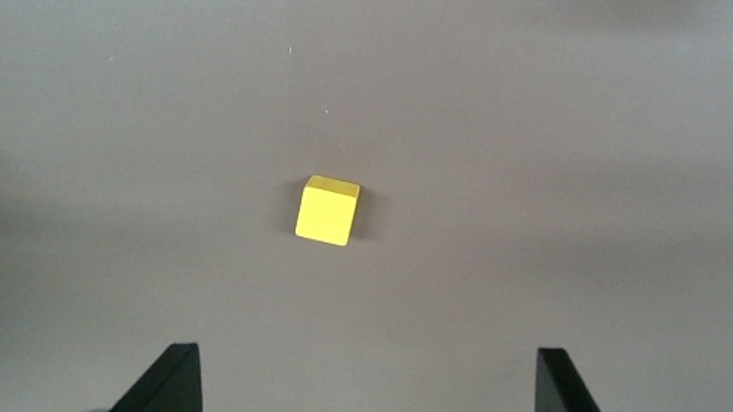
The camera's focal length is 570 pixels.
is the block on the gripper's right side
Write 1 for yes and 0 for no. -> 0
